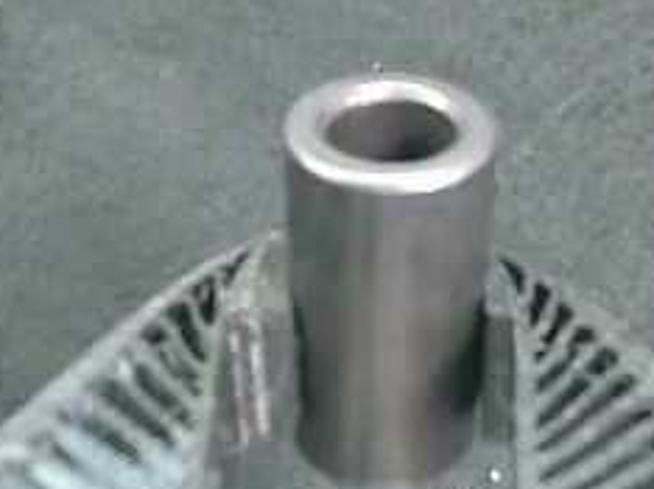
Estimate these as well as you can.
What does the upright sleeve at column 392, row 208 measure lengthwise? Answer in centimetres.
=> 4.0
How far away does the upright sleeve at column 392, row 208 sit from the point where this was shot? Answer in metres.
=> 0.108
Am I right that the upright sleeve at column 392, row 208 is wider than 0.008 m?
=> Yes.
